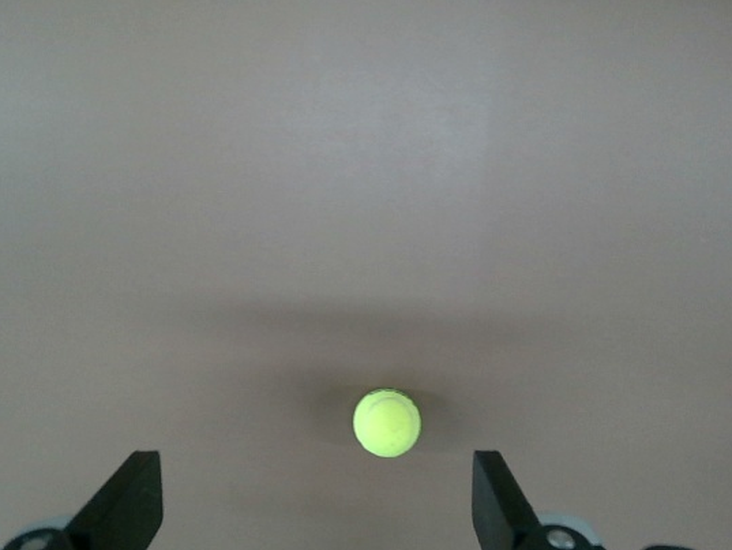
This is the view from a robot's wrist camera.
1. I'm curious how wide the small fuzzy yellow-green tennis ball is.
6.5 centimeters.
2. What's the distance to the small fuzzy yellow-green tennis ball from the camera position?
50.5 centimeters.
